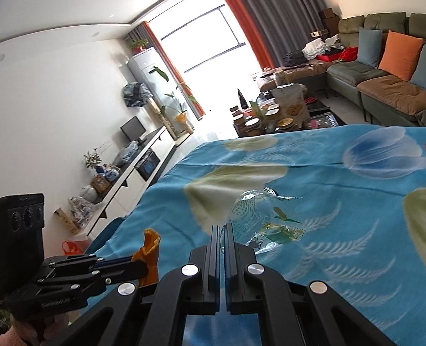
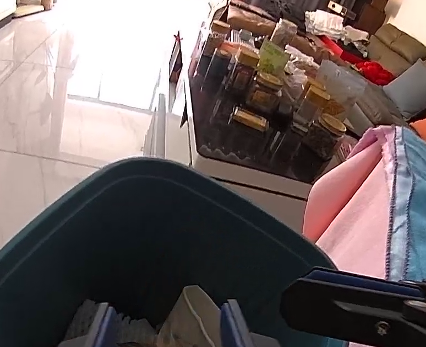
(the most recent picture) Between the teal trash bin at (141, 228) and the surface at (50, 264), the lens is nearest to the surface at (50, 264).
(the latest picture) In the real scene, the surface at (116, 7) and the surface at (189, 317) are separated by 3.327 m, point to point.
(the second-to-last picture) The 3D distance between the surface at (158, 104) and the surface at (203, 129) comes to 0.916 m.
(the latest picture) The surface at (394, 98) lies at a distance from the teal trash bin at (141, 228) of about 2.258 m.
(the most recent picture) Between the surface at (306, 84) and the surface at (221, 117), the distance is 0.290 m.
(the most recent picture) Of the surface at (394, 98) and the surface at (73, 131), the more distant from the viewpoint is the surface at (394, 98).
